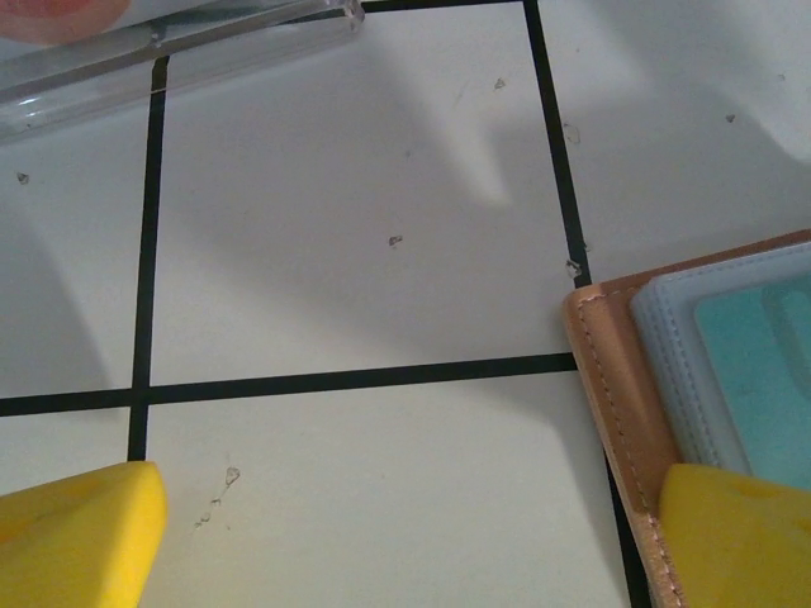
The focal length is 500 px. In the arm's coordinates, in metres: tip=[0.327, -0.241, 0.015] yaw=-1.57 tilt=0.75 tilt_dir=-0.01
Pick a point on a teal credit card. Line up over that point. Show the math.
Teal credit card: at (755, 329)
Spot straight below the gripper: (409, 486)
Gap right in the image ~ 0.069 m
Gap up in the image ~ 0.030 m
Image right, in the arm's axes = (cos(yaw), sin(yaw)) = (cos(-1.57), sin(-1.57)) = (0.001, -1.000)
Image up, in the arm's axes = (-sin(yaw), cos(yaw)) = (1.000, 0.001)
Move = gap right * image right + gap up * image up = 0.069 * (0.001, -1.000) + 0.030 * (1.000, 0.001) = (0.030, -0.069) m
New position = tip + move = (0.327, -0.241) + (0.030, -0.069) = (0.357, -0.310) m
Distance to move = sqrt(0.030**2 + (-0.069)**2) = 0.075 m
Already lined up (within 0.02 m)? 0.075 >= 0.02, so no
